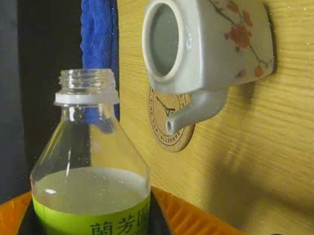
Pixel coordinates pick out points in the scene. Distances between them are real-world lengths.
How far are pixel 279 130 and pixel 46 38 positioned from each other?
0.522 metres

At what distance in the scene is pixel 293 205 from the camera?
11.6cm

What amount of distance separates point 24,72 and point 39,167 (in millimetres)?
487

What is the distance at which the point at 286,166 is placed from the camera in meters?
0.123

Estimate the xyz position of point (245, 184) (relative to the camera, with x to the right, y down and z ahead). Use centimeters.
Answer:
(5.7, 4.7, 15.3)

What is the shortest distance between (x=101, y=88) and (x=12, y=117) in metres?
0.530

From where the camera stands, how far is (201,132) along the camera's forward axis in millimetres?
195

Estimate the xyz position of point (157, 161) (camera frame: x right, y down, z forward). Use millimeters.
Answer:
(2, 52, 271)

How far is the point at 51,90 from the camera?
0.550 m

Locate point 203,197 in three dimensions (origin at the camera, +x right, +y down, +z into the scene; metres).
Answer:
(0.039, 0.071, 0.195)

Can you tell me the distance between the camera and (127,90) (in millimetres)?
345

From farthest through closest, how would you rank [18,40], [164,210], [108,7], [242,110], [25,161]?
[25,161]
[18,40]
[108,7]
[242,110]
[164,210]

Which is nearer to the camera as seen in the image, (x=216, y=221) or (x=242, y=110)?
(x=216, y=221)

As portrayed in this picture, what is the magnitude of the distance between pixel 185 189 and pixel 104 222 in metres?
0.133

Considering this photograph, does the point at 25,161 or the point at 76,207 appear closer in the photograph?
the point at 76,207

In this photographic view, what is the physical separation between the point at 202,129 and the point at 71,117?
0.376 ft

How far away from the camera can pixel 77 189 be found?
9.8 centimetres

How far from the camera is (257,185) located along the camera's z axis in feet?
0.471

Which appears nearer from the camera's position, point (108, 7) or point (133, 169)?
point (133, 169)

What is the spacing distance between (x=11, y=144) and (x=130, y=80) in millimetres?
410

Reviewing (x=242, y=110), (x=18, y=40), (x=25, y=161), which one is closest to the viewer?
(x=242, y=110)

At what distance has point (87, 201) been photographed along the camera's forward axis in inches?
3.80

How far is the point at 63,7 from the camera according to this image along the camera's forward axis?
0.498 meters
